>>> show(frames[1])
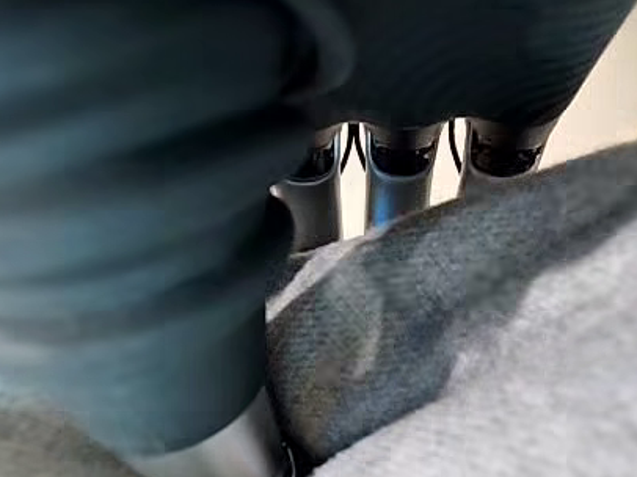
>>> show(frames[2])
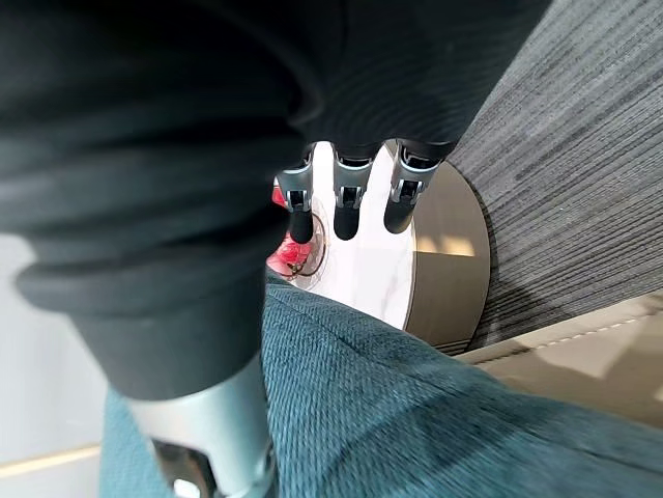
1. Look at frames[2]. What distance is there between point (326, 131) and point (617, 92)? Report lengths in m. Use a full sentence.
The vector from point (326, 131) to point (617, 92) has a length of 0.677 m.
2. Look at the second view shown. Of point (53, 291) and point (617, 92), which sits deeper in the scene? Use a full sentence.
Given point (53, 291) and point (617, 92), the farther one from the lens is point (617, 92).
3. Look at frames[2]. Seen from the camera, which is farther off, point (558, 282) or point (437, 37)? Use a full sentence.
Ranking point (558, 282) and point (437, 37) by depth, the farther comes out as point (558, 282).
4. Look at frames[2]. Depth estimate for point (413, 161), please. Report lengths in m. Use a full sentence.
Judging by eye, point (413, 161) is 0.138 m from the camera.
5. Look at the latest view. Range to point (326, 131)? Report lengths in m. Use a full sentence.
From the lens, point (326, 131) is about 0.076 m away.
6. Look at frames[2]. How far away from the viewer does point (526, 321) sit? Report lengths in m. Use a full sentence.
Seen from the camera, point (526, 321) lies at a depth of 0.586 m.
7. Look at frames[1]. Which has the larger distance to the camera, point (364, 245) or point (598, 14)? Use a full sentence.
When point (364, 245) and point (598, 14) are compared by camera distance, the farther is point (364, 245).
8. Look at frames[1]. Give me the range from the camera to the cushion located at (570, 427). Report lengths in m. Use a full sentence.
Judging by eye, the cushion located at (570, 427) is 0.049 m from the camera.
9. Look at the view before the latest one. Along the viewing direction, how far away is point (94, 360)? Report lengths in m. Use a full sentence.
In camera coordinates, point (94, 360) has a depth of 0.055 m.
